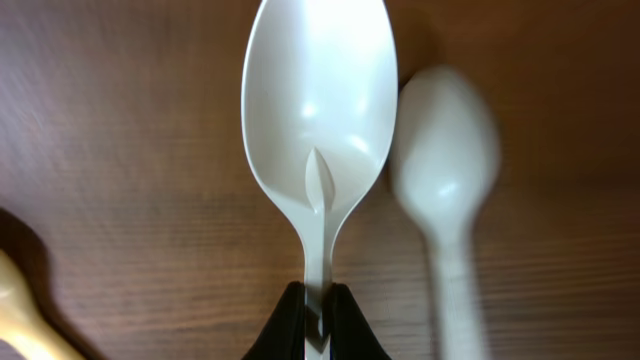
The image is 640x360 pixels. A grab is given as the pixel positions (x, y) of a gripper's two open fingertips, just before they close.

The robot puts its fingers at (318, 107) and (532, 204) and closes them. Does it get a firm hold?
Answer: Yes

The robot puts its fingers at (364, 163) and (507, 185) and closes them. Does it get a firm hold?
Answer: Yes

